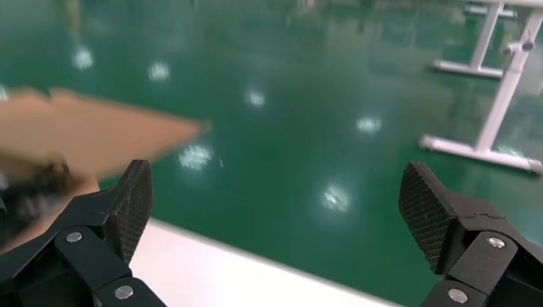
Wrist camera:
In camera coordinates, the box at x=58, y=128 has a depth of 456 mm.
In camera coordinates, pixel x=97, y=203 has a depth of 112 mm.
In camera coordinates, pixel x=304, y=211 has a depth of 1505 mm.
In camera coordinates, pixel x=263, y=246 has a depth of 1348 mm.
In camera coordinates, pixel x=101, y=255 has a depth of 89 mm.
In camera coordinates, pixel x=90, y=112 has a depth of 498 mm.
